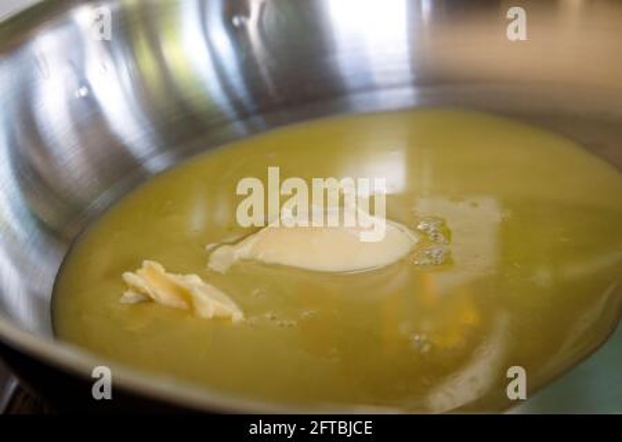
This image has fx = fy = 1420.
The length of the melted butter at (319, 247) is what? About 6.5 cm
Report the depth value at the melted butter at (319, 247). About 45.1 cm
